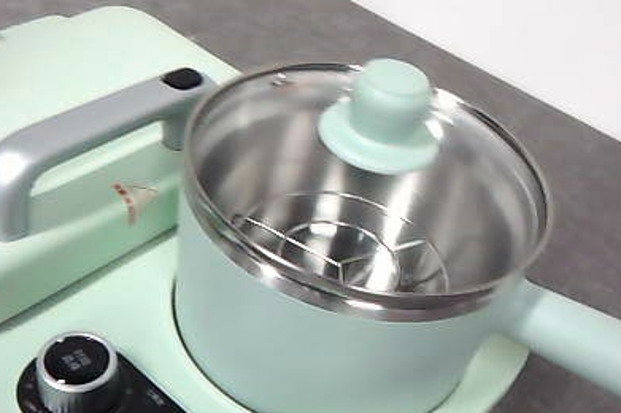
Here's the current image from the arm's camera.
How wide is the lid located at (x=353, y=186), for grasping purposes?

Roughly 3.9 inches.

